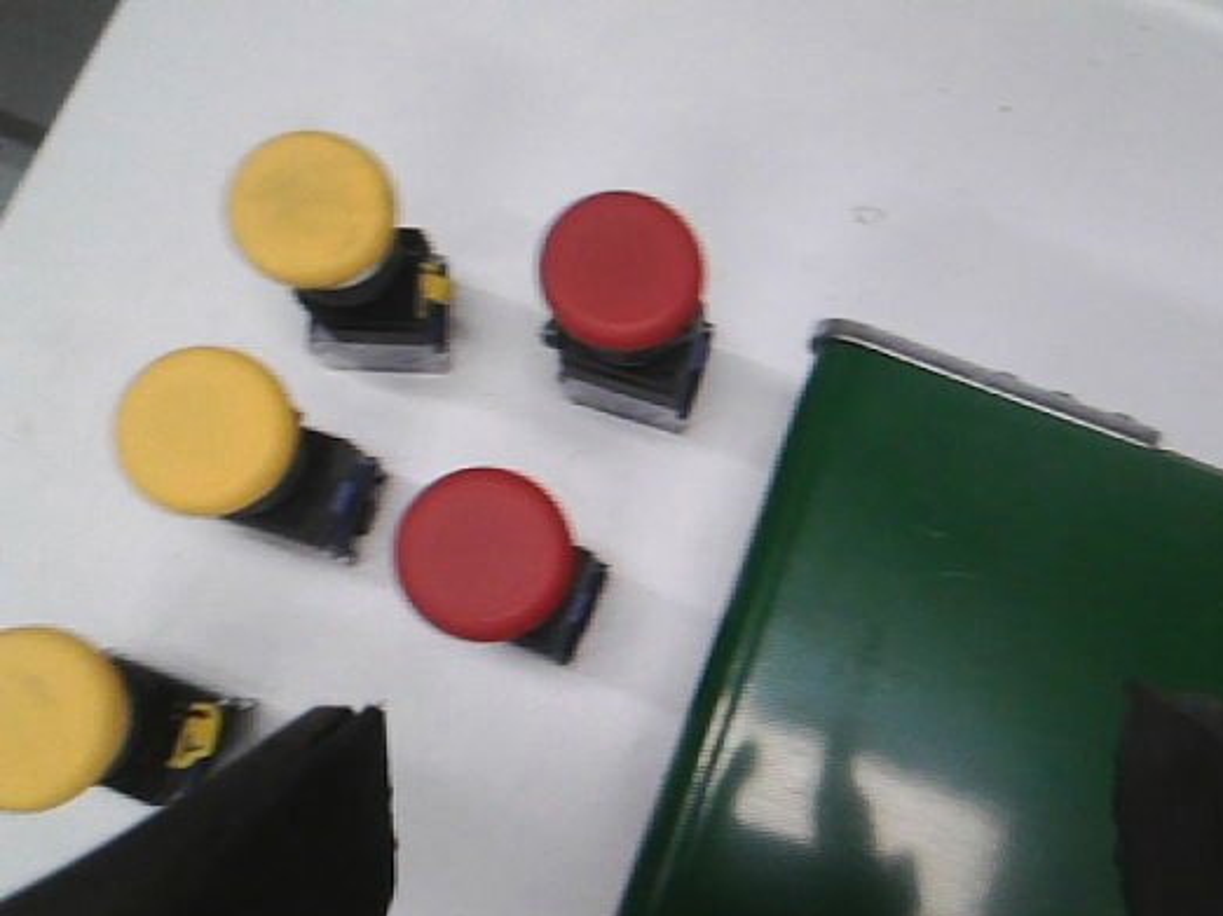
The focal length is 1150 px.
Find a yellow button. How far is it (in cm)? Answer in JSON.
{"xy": [310, 197], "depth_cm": 25.9}
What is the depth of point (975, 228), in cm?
34.6
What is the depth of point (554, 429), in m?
0.326
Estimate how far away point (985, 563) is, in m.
0.253
